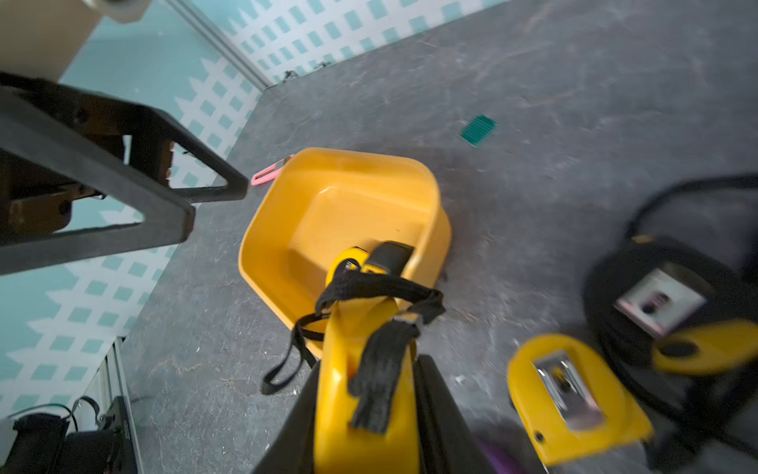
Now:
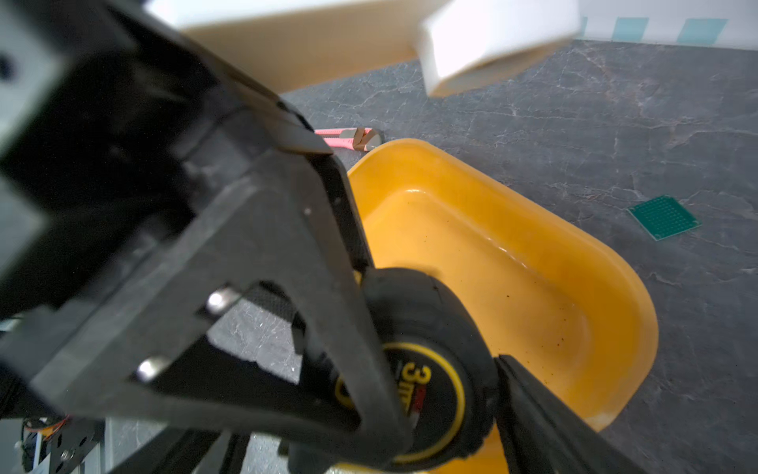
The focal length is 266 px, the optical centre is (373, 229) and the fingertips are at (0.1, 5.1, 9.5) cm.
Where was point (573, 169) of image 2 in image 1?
[424, 123]
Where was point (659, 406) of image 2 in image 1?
[488, 253]
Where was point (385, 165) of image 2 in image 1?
[296, 176]
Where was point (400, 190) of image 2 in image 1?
[317, 193]
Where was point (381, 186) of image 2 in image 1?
[301, 194]
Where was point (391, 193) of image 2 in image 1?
[312, 198]
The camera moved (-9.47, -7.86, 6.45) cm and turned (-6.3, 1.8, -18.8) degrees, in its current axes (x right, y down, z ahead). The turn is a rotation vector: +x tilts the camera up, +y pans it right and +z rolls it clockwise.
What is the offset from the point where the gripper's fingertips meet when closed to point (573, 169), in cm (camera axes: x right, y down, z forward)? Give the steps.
Same point in image 1: (424, 123)
Lens distortion: small
Without the rotation = (424, 123) rotated by (6.3, -1.8, 18.8) degrees = (455, 111)
Disparity in x = 455 - 573 = -118 px
Pixels from centre = 455 - 373 = 82 px
Depth = (focal length × move right - pixels from centre × move ahead) / disparity = (266 × (-9.47) - 82 × 6.45) / (-118) = (-2519.02 - 528.9) / (-118) = -3047.92 / (-118) = 25.8 cm
Right of the camera ≈ 19.5 cm
Down from the camera ≈ -5.5 cm
From the fingertips = (right, down, depth) - fingertips = (19.5, -5.5, 25.8) - (0.1, 5.1, 9.5) = (19.4, -10.6, 16.3) cm
Between the fingers? no
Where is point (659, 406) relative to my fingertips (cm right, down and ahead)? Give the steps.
Same point in image 1: (488, 253)
Lens distortion: small
Without the rotation = (488, 253) rotated by (6.3, -1.8, 18.8) degrees = (468, 258)
Disparity in x = 468 - 659 = -191 px
Pixels from centre = 468 - 373 = 95 px
Depth = (focal length × move right - pixels from centre × move ahead) / disparity = (266 × (-9.47) - 95 × 6.45) / (-191) = (-2519.02 - 612.75) / (-191) = -3131.77 / (-191) = 16.4 cm
Right of the camera ≈ 17.7 cm
Down from the camera ≈ 10.2 cm
From the fingertips = (right, down, depth) - fingertips = (17.7, 10.2, 16.4) - (0.1, 5.1, 9.5) = (17.6, 5.1, 6.9) cm
Between the fingers? no
